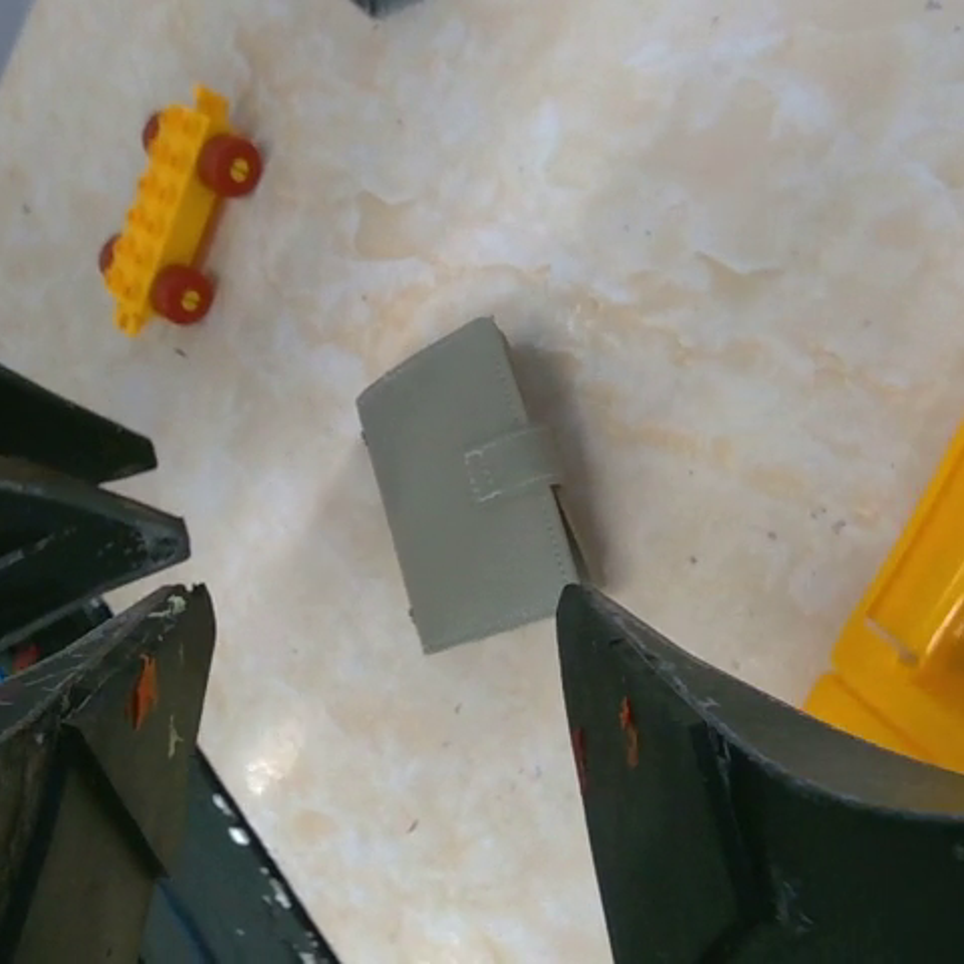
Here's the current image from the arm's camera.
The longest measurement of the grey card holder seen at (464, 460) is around 4.1 inches.
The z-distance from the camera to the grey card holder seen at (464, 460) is 11.9 inches.
